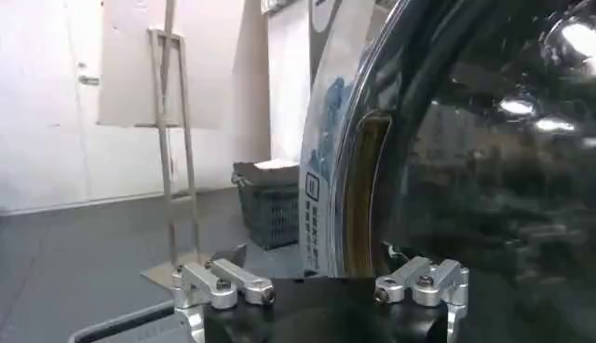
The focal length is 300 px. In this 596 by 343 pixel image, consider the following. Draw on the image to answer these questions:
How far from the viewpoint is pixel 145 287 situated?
1.273 m

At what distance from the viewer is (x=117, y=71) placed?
3.681 ft

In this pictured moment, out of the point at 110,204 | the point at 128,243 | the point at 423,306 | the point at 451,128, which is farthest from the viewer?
the point at 110,204

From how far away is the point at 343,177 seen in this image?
0.790 feet

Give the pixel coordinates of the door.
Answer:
(485, 167)

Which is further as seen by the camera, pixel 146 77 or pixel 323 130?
pixel 146 77

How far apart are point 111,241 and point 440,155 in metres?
2.048

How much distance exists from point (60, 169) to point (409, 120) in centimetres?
309.1

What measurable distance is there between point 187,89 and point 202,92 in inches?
3.36

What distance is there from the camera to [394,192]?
0.260 metres

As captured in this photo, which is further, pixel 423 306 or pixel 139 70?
pixel 139 70

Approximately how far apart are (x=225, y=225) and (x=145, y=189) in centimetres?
125.6

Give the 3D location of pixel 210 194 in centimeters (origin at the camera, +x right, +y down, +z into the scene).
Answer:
(-90.4, 18.5, 307.4)

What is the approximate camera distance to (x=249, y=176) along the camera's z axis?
1.630m

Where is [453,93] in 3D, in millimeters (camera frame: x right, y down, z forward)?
(113, -60, 221)

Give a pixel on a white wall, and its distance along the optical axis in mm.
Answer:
(55, 94), 2406 mm

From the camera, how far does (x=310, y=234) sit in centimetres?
28.0

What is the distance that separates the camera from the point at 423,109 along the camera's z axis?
0.756 ft

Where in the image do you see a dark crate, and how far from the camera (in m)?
(271, 201), 1.605 m

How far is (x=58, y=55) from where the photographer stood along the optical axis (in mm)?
2373
